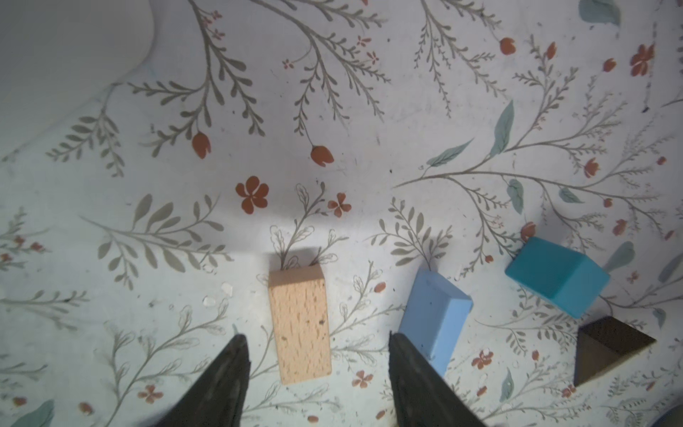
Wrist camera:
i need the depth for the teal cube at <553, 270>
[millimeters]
Close to 138 millimeters.
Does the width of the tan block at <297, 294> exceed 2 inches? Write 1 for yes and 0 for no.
0
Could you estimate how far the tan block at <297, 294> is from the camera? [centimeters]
Roughly 12.3 centimeters from the viewpoint.
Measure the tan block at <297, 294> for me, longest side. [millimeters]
close to 62 millimeters
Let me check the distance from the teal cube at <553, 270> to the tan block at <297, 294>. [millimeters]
Around 148 millimeters.
